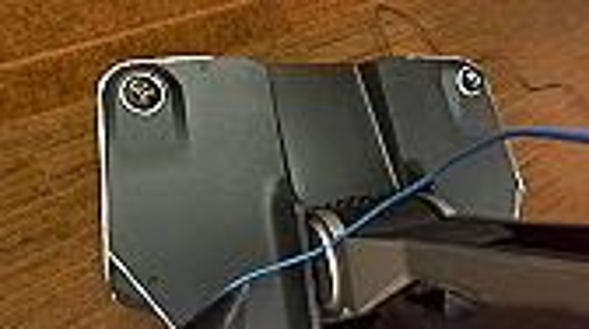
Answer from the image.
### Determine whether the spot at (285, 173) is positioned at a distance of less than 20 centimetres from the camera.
nope

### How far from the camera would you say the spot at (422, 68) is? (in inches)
22.3 inches

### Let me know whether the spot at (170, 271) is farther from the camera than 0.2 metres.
yep

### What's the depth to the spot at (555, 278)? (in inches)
6.0 inches

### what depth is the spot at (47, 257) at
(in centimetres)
60.4 centimetres

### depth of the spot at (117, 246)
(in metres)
0.372 metres

